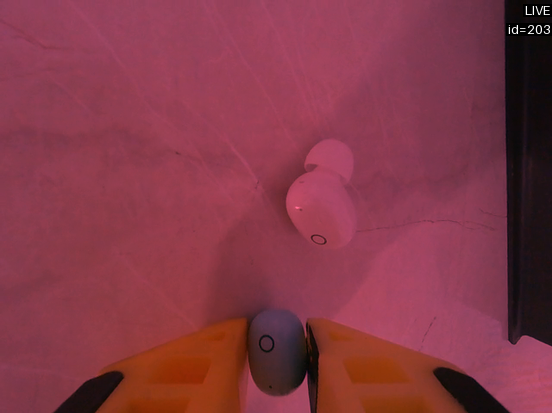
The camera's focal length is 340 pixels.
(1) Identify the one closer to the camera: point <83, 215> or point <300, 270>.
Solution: point <83, 215>
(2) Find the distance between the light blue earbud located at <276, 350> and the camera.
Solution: around 8.2 cm
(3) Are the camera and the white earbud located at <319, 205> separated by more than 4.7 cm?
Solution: yep
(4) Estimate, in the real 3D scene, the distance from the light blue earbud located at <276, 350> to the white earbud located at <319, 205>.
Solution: around 3.7 cm
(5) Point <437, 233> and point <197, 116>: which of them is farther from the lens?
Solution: point <437, 233>
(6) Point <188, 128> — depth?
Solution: around 7.1 cm
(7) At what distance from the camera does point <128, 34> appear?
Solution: around 6.1 cm
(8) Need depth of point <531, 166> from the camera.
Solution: around 14.2 cm
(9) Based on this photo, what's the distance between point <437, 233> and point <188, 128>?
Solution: around 10.7 cm
